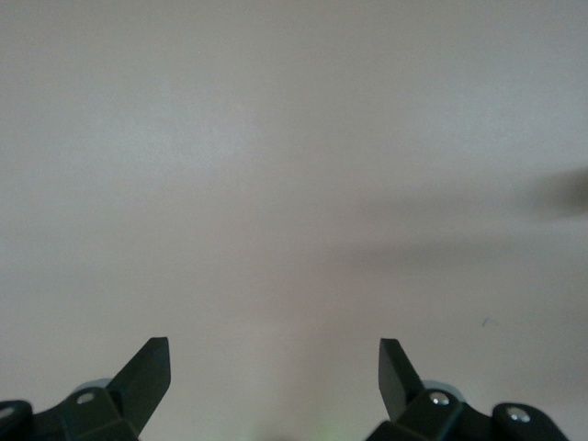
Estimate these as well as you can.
**Where along the depth axis is the surface at x=500, y=170, counting from the camera (centimeters)? Just the number.**
59.7

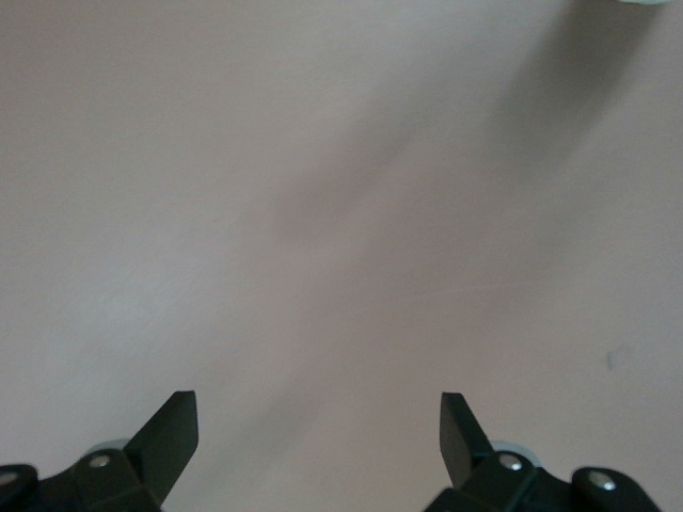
**Where along the depth axis is the surface at x=194, y=52, counting from the camera (centimeters)? Just the number.**
29.3

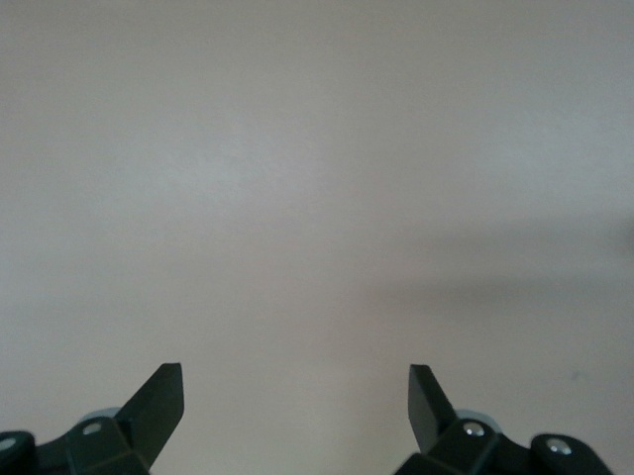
**Where along the depth axis is the surface at x=234, y=208, counting from the camera (centimeters)? Just the number.**
63.4

